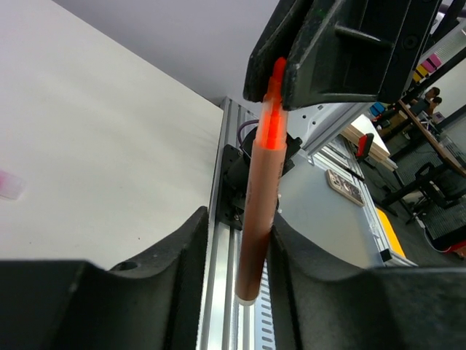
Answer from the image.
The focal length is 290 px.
Quick check: width of the orange pen @ (269, 145)? Reply in plain English.
To fit around the orange pen @ (269, 145), the fingers should spread 0.011 metres.

What's the depth to the orange pen @ (269, 145)? Reply in plain English.
Measured from the camera, the orange pen @ (269, 145) is 0.092 metres away.

